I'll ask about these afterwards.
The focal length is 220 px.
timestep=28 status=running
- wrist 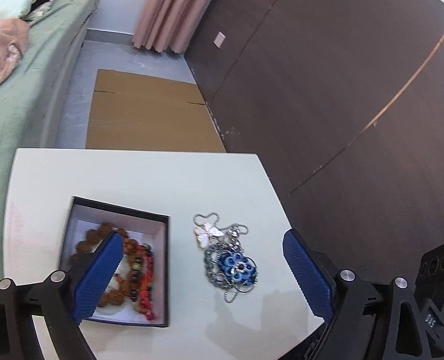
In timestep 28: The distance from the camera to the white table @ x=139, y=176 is 291 millimeters.
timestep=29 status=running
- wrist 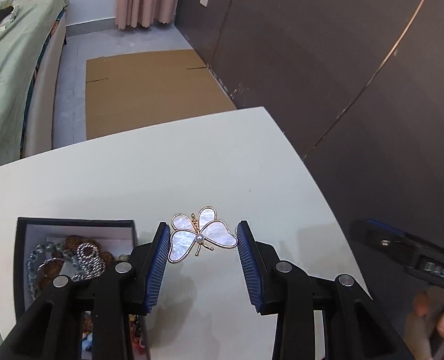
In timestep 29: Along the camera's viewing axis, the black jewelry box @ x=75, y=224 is 137 millimeters out.
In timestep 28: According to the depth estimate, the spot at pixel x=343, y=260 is 603 millimeters from the camera.
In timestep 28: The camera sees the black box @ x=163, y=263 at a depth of 195 millimeters.
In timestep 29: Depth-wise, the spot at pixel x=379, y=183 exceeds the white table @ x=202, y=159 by 228 millimeters.
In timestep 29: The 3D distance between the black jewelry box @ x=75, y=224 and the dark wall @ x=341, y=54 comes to 701 millimeters.
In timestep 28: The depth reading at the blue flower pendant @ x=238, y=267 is 268 millimeters.
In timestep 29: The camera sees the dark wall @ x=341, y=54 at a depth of 474 millimeters.
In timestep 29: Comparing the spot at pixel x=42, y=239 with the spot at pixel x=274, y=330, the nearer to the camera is the spot at pixel x=42, y=239.
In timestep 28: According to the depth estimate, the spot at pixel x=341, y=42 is 564 millimeters from the camera.
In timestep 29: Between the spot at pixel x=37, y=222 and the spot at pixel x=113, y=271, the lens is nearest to the spot at pixel x=113, y=271.
